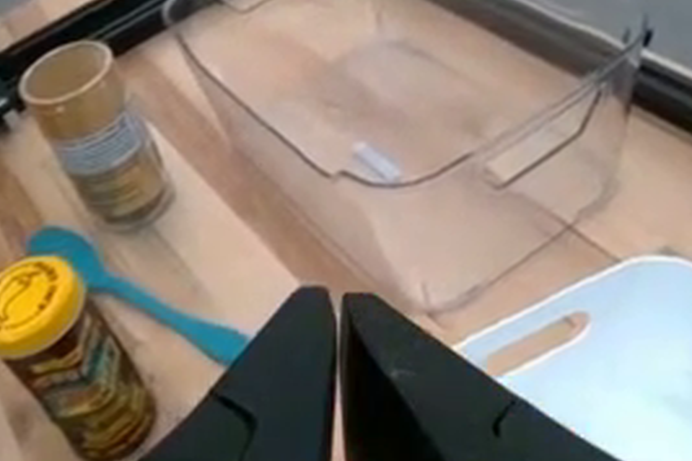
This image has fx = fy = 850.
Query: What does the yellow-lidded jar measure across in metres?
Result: Approximately 0.046 m
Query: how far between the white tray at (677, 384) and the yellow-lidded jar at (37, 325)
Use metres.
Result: Approximately 0.275 m
